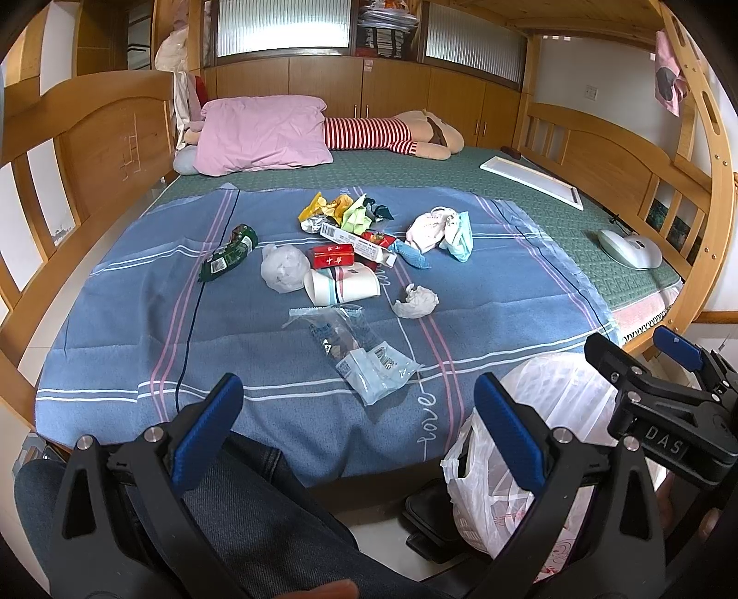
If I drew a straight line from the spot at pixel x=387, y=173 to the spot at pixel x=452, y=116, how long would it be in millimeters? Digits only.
934
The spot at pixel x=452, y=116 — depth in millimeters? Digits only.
1364
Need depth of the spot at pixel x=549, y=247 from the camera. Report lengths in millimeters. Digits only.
570
